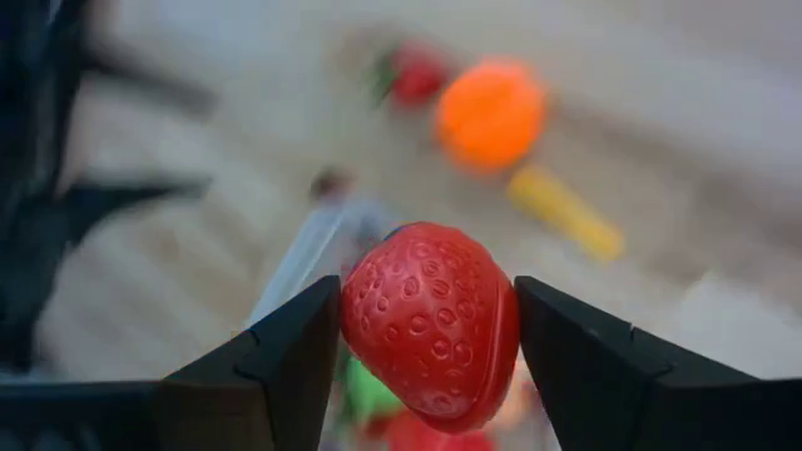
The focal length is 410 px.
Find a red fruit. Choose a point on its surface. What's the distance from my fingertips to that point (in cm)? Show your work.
Where the fingertips would meet: pixel (440, 294), depth ~ 10.9 cm
Red fruit: pixel (430, 305), depth ~ 8.6 cm
Ahead = object depth - fingertip depth = 8.6 - 10.9 = -2.3 cm
Right of the fingertips ~ -0.4 cm
Down from the fingertips ~ -0.2 cm
Distance = sqrt(ahead**2 + right**2 + down**2) = sqrt((-2.3)**2 + (-0.4)**2 + (-0.2)**2) = 2.3 cm
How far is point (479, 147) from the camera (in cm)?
19.6
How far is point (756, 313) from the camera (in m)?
0.19
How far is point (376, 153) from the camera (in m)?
0.26
